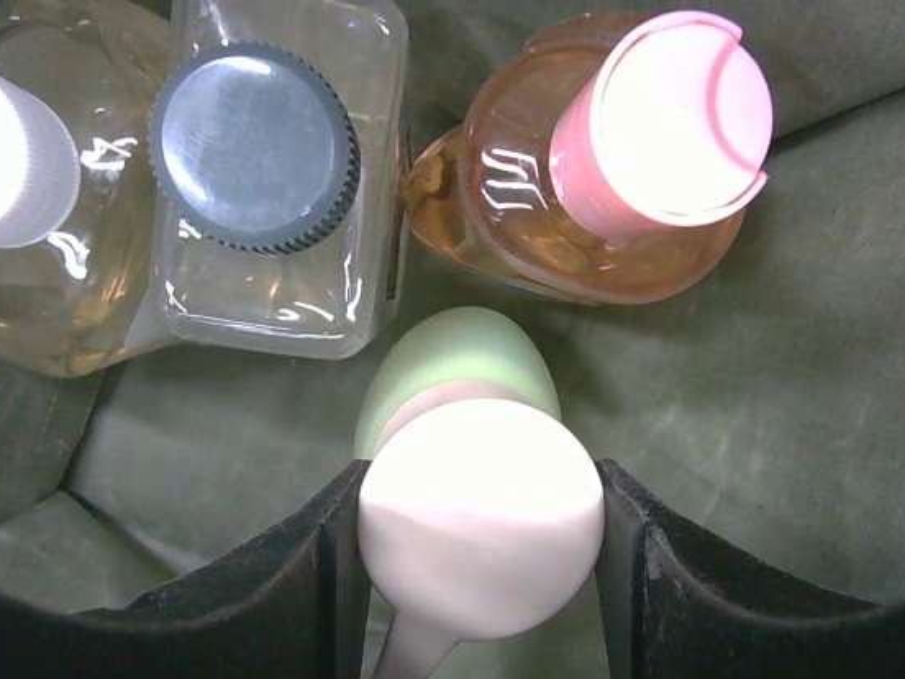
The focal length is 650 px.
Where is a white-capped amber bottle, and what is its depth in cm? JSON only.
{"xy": [4, 148], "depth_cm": 10.6}
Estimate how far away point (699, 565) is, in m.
0.09
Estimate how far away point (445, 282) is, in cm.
28.5
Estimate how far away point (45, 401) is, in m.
0.24
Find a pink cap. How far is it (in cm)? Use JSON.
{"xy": [659, 123], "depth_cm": 9.4}
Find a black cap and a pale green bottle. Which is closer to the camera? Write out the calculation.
Black cap: pixel (251, 148), depth: about 11.1 cm
Pale green bottle: pixel (454, 369), depth: about 16.4 cm
Comparison: 11.1 < 16.4
Closer to the camera: black cap
